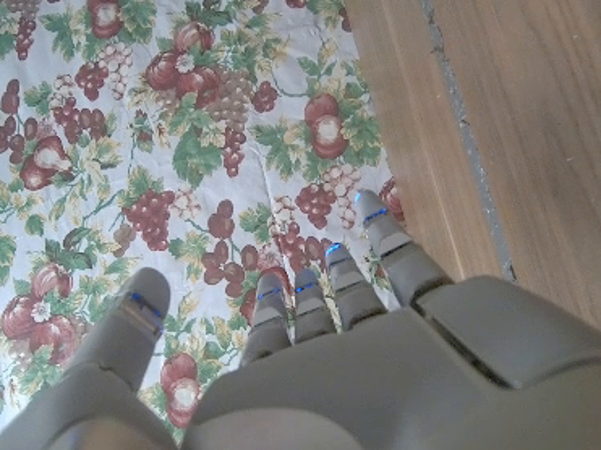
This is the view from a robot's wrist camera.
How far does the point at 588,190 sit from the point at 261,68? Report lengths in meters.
That's roughly 0.507 meters.
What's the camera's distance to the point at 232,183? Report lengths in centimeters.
About 56.2 centimeters from the camera.
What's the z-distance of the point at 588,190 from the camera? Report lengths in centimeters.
Close to 17.6 centimeters.
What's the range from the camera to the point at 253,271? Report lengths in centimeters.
That's 53.6 centimeters.
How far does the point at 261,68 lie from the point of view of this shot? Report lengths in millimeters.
The camera is 591 millimeters from the point at 261,68.
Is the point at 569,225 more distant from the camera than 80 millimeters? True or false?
true
